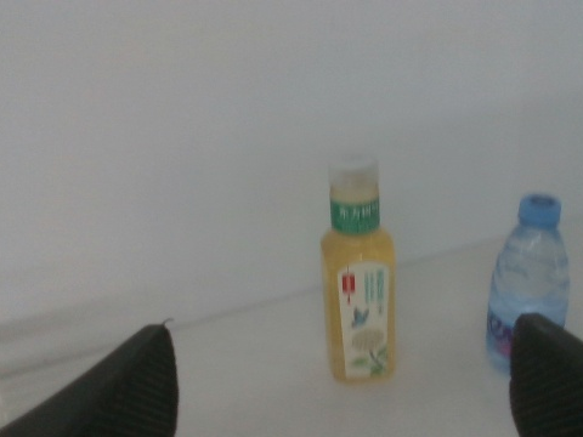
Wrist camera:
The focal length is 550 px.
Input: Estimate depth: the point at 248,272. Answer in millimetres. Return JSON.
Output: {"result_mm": 600}
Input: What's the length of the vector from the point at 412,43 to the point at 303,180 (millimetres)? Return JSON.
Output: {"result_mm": 175}
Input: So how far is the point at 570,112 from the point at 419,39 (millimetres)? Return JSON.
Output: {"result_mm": 239}
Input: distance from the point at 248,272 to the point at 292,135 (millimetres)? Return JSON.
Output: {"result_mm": 158}
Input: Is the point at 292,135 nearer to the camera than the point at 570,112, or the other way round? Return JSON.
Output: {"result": "point at 292,135"}
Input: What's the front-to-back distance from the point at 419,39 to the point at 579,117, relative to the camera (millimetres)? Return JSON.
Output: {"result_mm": 111}
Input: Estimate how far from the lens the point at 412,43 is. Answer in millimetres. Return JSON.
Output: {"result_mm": 542}
